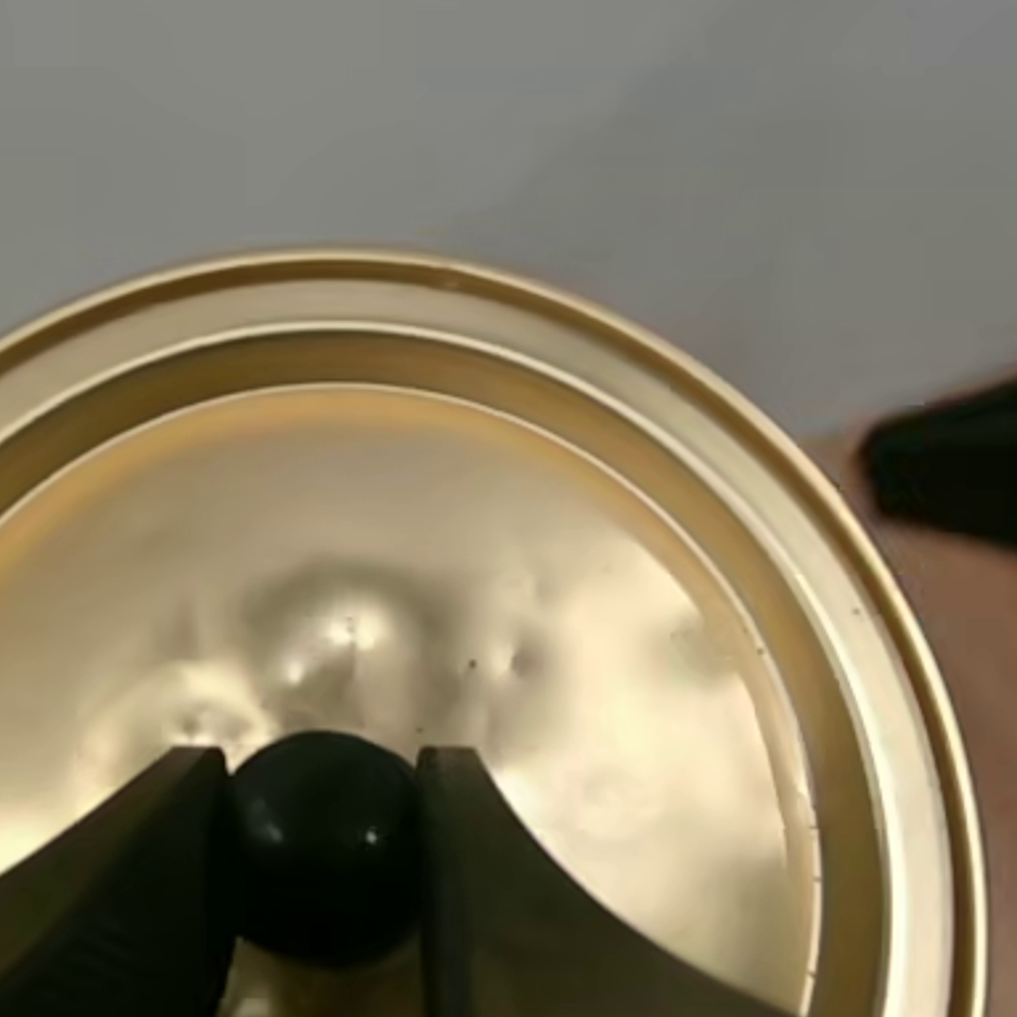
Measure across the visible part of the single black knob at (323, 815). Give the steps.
True size ≈ 2.6 cm
Edges: (323, 732), (323, 965)
Apparent size = 965 - 732 = 233 px
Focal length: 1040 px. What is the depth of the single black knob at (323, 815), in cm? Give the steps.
Depth = focal length · true size / apparent size = 1040 · 2.6 / 233 = 11.6 cm
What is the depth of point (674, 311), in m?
0.36
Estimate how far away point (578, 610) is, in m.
0.15
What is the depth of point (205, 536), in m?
0.15
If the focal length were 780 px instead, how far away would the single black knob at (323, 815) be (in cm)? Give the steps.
Depth = focal length · true size / apparent size = 780 · 2.6 / 233 = 8.7 cm
